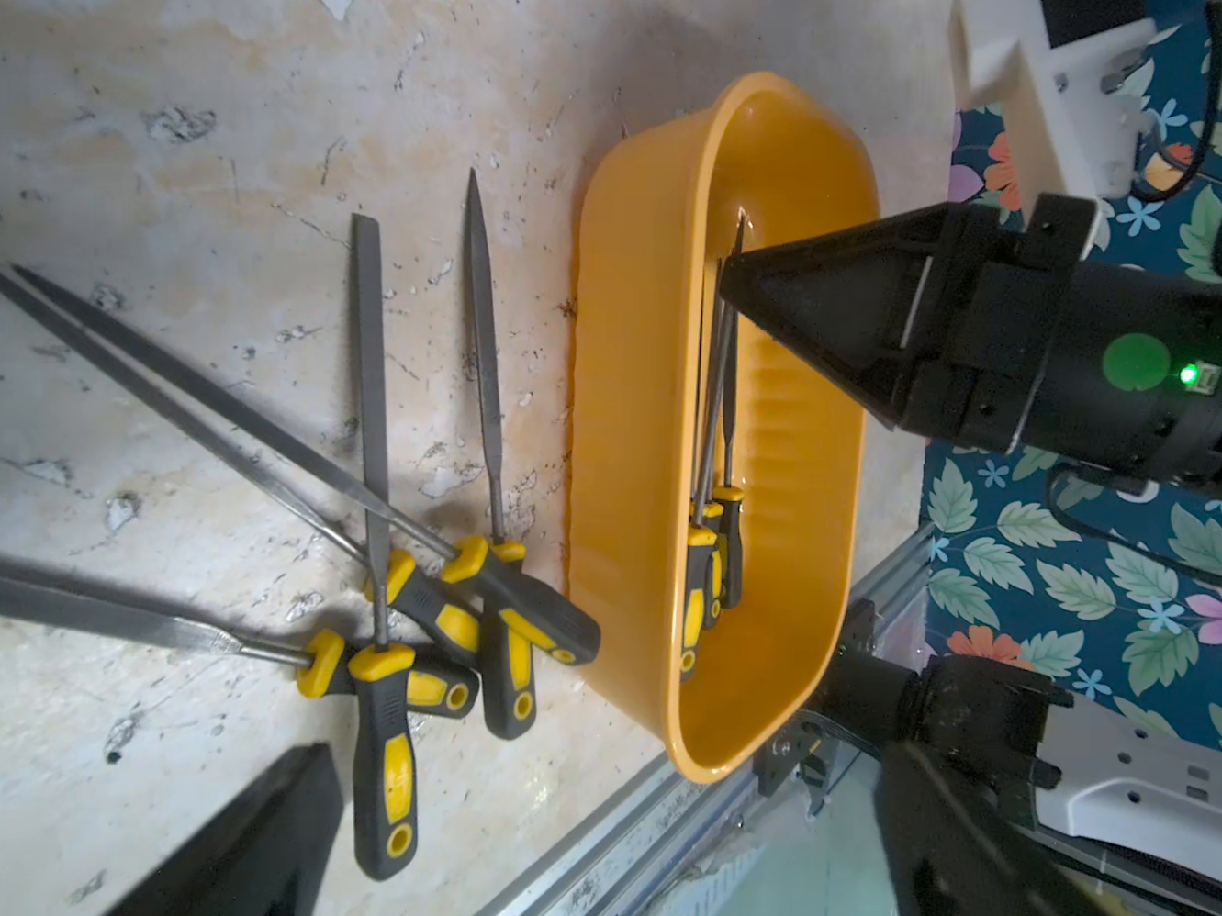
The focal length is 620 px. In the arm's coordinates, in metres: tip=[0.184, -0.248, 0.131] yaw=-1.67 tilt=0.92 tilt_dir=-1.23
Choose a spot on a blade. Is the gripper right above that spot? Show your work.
Blade: at (478, 275)
Spot straight below the gripper: (286, 582)
Gap right in the picture ≈ 0.062 m
Gap up in the picture ≈ 0.084 m
Picture right, in the arm's axes = (cos(yaw), sin(yaw)) = (cos(-1.67), sin(-1.67)) = (-0.099, -0.995)
Picture up, in the arm's axes = (-sin(yaw), cos(yaw)) = (0.995, -0.099)
Move = gap right × picture right + gap up × picture up = 0.062 × (-0.099, -0.995) + 0.084 × (0.995, -0.099) = (0.077, -0.070) m
Target = tip + move = (0.184, -0.248) + (0.077, -0.070) = (0.261, -0.318) m
Length of the move = √(0.077² + (-0.070)²) = 0.104 m
Lined up (within 0.02 m)? 0.104 ≥ 0.02, so no
